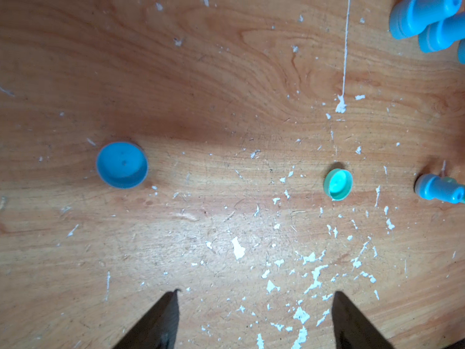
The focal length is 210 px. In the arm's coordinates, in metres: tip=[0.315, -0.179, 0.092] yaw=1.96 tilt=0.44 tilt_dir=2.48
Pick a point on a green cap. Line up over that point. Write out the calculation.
Green cap: at (337, 184)
Where the gripper would land: (216, 228)
Error right in the picture: about 0.113 m
Error up in the picture: about 0.022 m
Picture right, in the arm's axes = (cos(yaw), sin(yaw)) = (cos(1.96), sin(1.96)) = (-0.379, 0.925)
Picture up, in the arm's axes = (-sin(yaw), cos(yaw)) = (-0.925, -0.379)
Move = error right * picture right + error up * picture up = 0.113 * (-0.379, 0.925) + 0.022 * (-0.925, -0.379) = (-0.063, 0.096) m
Goal = tip + move = (0.315, -0.179) + (-0.063, 0.096) = (0.252, -0.083) m
Distance to move = sqrt((-0.063)^2 + 0.096^2) = 0.115 m
Lined up before the move (within 0.02 m)? 0.115 >= 0.02, so no
